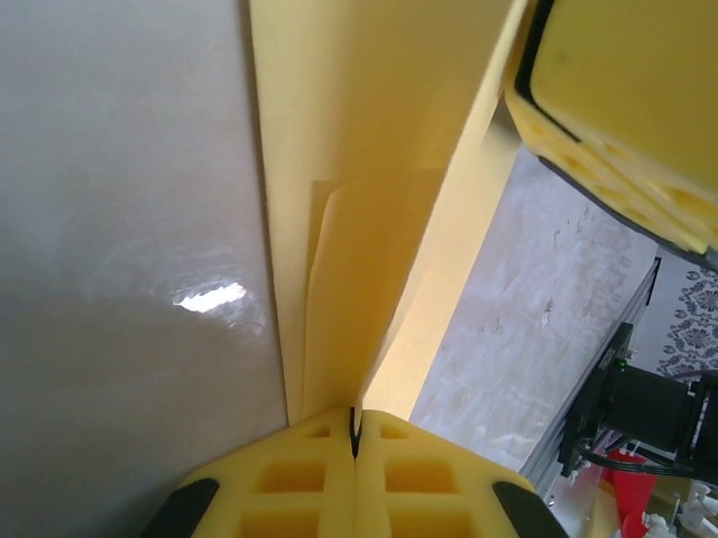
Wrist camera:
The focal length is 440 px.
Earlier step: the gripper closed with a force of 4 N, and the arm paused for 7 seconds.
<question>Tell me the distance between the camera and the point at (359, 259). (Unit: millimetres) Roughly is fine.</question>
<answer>74 millimeters.</answer>
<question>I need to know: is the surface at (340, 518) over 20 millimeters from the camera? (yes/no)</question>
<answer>Yes.</answer>
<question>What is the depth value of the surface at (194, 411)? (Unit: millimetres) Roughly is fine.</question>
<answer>65 millimeters.</answer>
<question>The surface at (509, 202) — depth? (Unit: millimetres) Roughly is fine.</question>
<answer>139 millimeters.</answer>
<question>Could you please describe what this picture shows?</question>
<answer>A yellow gripper holds the edge of a folded, yellowish paper-like item over a pale, shiny surface, with another yellow gripper-like part and some dark equipment to the right.</answer>
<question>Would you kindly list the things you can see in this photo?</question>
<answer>I can see yellow gripper fingers, a folded yellowish paper-like item, a pale glossy surface, another yellow and black part, dark equipment with cables, a red object and a black-and-white patterned area.</answer>
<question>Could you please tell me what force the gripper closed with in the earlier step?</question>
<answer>The gripper closed with a force of 4 N.</answer>
